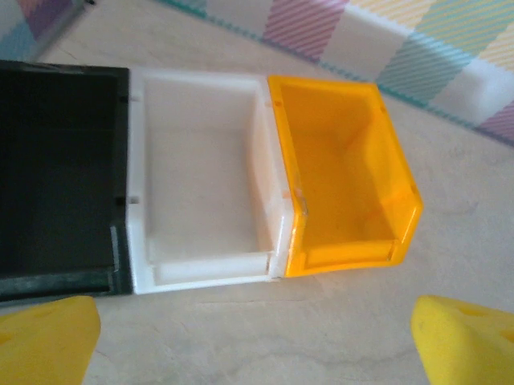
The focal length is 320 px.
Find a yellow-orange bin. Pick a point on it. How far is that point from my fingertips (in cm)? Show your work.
Where the fingertips would meet: pixel (255, 312), depth ≈ 9.3 cm
Yellow-orange bin: pixel (357, 204), depth ≈ 34.3 cm
Forward = object depth - fingertip depth = 34.3 - 9.3 = 25.0 cm
Right of the fingertips ≈ 11.4 cm
Down from the fingertips ≈ -2.3 cm
Straight-line distance = sqrt(forward^2 + right^2 + down^2) = sqrt(25.0^2 + 11.4^2 + (-2.3)^2) = 27.6 cm
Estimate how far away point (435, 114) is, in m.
0.474
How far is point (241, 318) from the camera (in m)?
0.277
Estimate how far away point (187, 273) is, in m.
0.243
